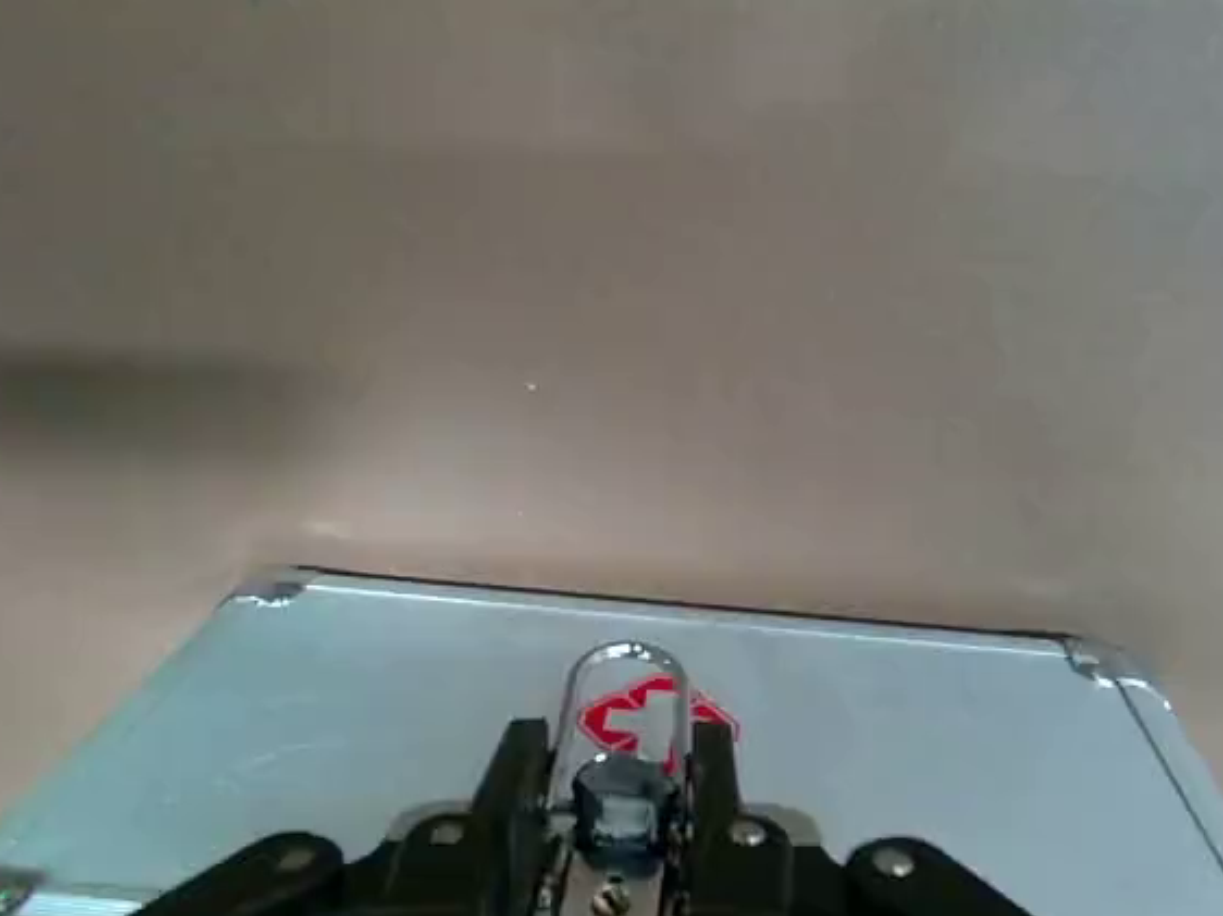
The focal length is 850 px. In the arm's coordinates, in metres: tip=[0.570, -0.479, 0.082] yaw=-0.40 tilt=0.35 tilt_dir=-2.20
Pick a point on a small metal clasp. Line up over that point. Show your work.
Small metal clasp: at (619, 686)
Going straight down, the gripper lands at: (626, 748)
Error right in the picture ≈ -0.005 m
Error up in the picture ≈ -0.008 m (measured parallel to the ground, though from here the point appears above the landing spot)
Picture right, in the arm's axes = (cos(yaw), sin(yaw)) = (cos(-0.40), sin(-0.40)) = (0.921, -0.389)
Picture up, in the arm's axes = (-sin(yaw), cos(yaw)) = (0.389, 0.921)
Move = error right × picture right + error up × picture up = -0.005 × (0.921, -0.389) + (-0.008) × (0.389, 0.921) = (-0.008, -0.005) m
New position = tip + move = (0.570, -0.479) + (-0.008, -0.005) = (0.562, -0.484) m
Length of the move = √((-0.008)² + (-0.005)²) = 0.009 m
Already lined up (within 0.02 m)? 0.009 < 0.02, so yes
